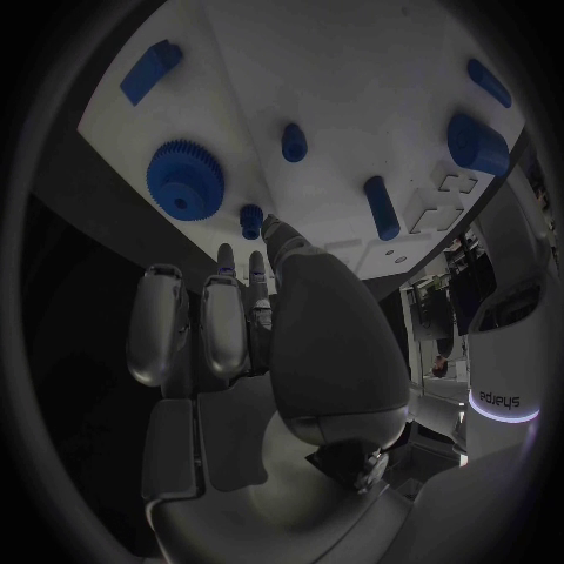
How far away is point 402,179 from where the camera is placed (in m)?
0.093

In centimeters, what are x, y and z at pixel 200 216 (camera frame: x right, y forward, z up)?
(-6.5, 11.9, 4.4)

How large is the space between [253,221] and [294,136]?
0.076 metres

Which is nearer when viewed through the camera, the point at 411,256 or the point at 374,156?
the point at 374,156

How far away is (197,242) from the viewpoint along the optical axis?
17.8cm

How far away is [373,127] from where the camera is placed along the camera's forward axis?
6.4cm

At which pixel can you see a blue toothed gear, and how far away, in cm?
(183, 178), 8.5 cm

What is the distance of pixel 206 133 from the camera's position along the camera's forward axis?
7.7 centimetres

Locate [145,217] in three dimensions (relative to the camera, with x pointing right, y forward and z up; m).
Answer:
(-0.146, 0.131, 0.057)

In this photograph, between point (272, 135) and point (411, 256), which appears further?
point (411, 256)

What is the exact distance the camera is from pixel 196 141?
0.262 feet

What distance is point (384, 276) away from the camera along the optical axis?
33.7 cm

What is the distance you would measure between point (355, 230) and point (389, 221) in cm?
9.4

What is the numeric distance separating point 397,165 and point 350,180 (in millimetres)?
38

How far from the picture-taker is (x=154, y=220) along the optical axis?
13.8cm

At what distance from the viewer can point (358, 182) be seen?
101 mm

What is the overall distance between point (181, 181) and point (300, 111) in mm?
80

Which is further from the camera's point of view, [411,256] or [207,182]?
[411,256]
